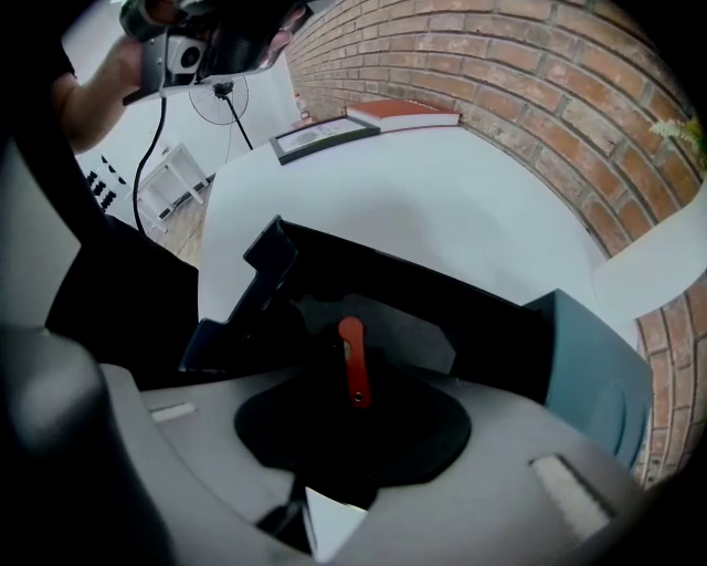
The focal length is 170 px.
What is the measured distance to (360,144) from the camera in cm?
25.5

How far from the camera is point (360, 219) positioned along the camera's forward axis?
0.578 ft

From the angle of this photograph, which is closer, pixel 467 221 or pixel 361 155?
pixel 467 221

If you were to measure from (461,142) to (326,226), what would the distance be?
0.356m

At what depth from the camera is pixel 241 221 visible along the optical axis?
191mm

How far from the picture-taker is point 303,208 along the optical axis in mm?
190

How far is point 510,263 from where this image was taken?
144mm

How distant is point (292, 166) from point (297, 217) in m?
0.134

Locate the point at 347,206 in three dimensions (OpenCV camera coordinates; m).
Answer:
(-0.012, -0.087, 0.186)

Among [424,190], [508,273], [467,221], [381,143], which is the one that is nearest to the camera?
[508,273]

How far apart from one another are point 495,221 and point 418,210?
104 millimetres

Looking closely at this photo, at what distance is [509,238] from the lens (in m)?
0.157

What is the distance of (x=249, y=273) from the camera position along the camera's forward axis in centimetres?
15.7

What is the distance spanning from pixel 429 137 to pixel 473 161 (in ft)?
0.354

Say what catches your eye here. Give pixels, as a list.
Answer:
- teal lid (597,376)
- black box (331,282)
- red utility knife (352,360)

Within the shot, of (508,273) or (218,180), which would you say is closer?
(508,273)

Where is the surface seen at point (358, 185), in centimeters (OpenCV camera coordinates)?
(0.2, -12.5, 20.2)

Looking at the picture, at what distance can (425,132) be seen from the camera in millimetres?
277
